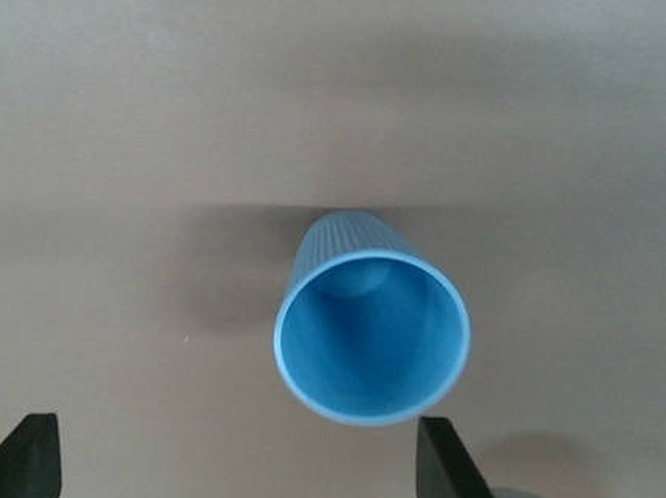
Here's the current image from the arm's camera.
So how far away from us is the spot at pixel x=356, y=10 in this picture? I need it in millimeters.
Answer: About 315 millimeters
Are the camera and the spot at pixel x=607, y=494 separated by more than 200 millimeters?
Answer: Yes
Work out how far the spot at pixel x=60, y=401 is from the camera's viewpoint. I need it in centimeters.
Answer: About 37.6 centimeters
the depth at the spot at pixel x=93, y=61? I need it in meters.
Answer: About 0.309 meters
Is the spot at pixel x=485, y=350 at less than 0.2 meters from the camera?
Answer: No
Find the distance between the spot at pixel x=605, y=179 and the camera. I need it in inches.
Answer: About 14.2 inches
